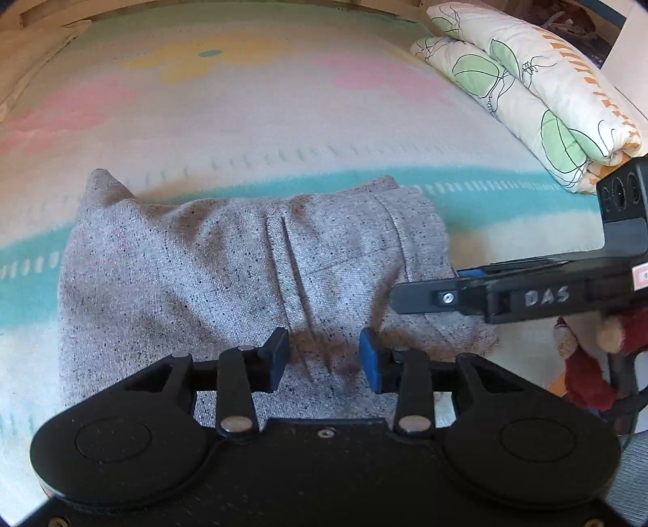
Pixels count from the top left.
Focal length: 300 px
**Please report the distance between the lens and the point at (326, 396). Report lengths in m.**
0.15

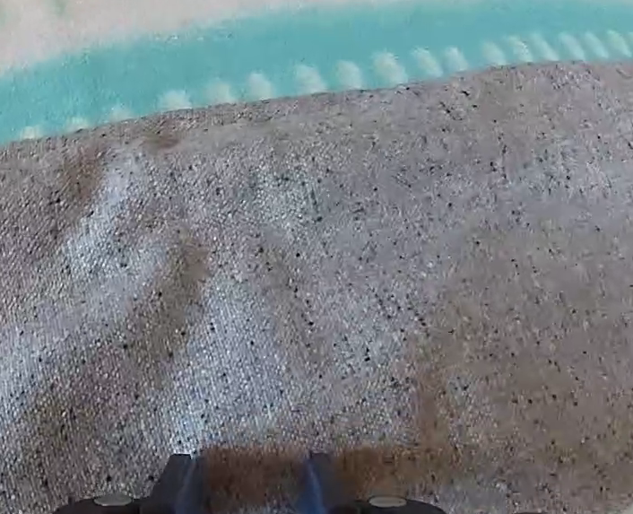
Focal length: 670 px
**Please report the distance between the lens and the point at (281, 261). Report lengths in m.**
0.20

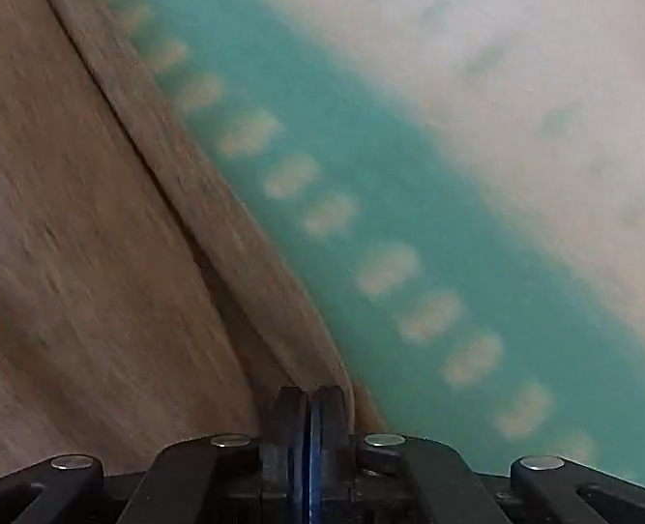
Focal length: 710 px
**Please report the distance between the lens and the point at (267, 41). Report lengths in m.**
0.21

